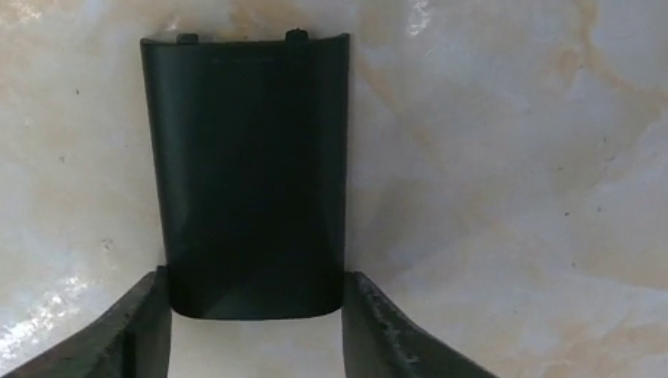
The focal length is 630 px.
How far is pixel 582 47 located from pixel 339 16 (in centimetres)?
4.7

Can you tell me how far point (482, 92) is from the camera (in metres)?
0.129

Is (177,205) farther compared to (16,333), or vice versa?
(16,333)

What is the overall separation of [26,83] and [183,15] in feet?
0.115

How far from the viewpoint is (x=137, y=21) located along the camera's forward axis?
0.382 ft

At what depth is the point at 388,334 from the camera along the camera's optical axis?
10.4 cm

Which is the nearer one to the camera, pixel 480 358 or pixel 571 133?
pixel 571 133

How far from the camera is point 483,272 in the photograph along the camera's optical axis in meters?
0.152

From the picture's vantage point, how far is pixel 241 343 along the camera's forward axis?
0.159 m

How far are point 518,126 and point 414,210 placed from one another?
0.028 metres

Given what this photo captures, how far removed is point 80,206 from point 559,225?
10.7cm

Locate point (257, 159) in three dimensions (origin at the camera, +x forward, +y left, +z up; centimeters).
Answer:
(12.5, 1.5, 0.6)

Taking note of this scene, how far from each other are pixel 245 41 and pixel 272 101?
1.3cm

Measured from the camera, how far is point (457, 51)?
124mm

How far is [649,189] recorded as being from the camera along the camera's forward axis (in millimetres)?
143

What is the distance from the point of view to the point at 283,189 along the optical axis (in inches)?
5.04

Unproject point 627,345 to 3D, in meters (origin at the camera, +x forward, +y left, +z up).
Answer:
(0.167, -0.075, -0.040)

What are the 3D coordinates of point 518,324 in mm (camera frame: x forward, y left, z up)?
(161, -46, -34)

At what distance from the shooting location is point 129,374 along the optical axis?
94 millimetres
